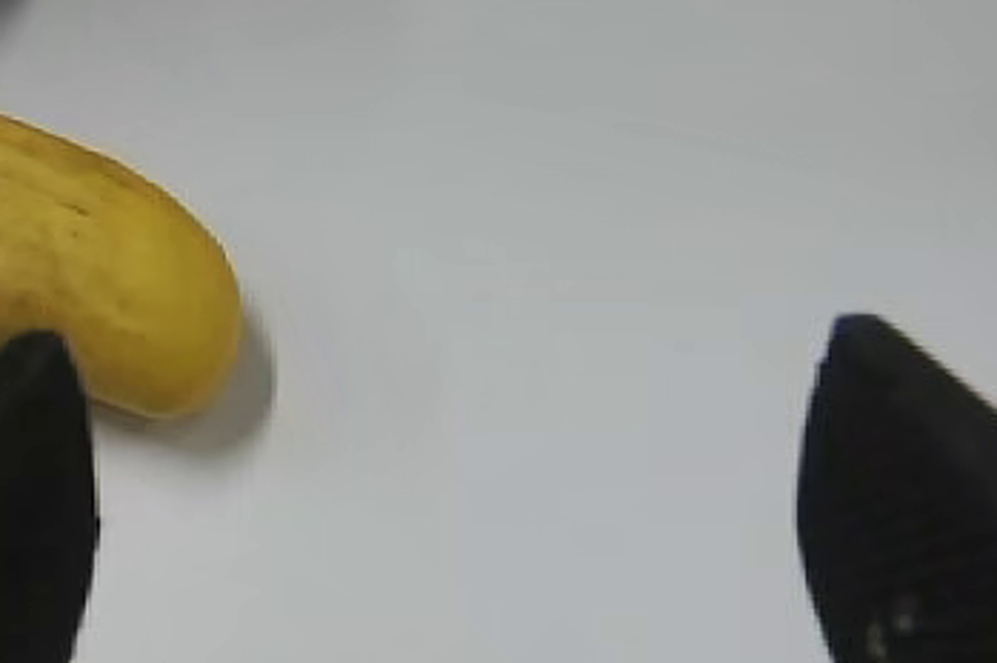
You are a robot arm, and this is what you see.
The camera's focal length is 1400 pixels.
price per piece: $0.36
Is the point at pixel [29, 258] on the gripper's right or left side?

left

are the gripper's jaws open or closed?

open

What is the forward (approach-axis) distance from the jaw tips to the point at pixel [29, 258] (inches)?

around 8.0 in

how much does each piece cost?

each piece costs $0.36.

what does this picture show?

a rounded yellow object, partly out of frame on the left, sits on a plain pale surface with two black gripper fingers at the edges.

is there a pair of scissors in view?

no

